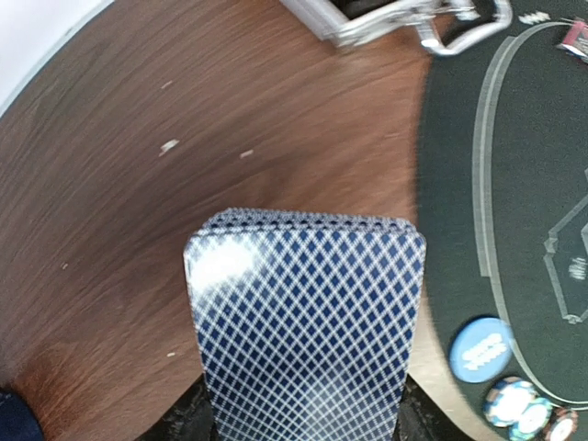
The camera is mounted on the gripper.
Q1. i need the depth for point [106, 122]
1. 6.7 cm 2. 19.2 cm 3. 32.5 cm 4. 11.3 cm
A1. 2

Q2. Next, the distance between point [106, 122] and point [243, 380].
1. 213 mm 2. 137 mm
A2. 1

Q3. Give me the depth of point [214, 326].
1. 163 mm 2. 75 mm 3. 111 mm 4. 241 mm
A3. 2

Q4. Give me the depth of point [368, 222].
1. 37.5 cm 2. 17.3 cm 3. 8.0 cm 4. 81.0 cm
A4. 3

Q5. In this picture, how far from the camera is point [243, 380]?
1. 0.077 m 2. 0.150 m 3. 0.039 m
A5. 1

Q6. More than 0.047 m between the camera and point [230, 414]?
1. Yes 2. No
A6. 1

